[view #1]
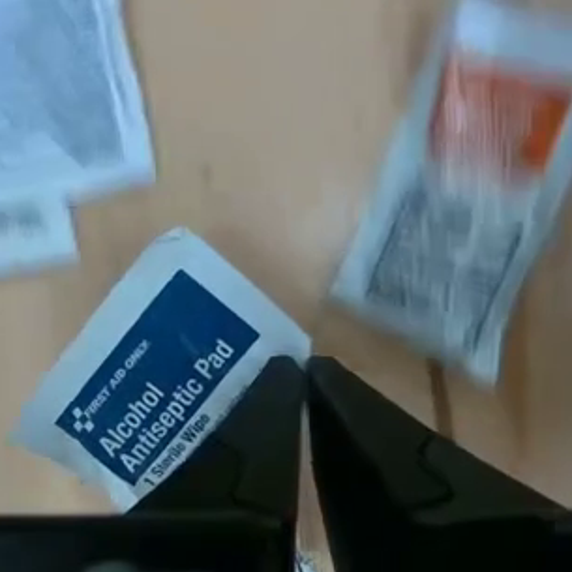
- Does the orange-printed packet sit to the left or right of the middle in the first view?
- Right
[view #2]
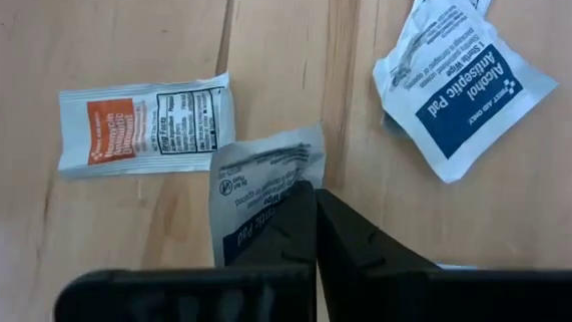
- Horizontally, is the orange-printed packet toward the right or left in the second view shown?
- Left
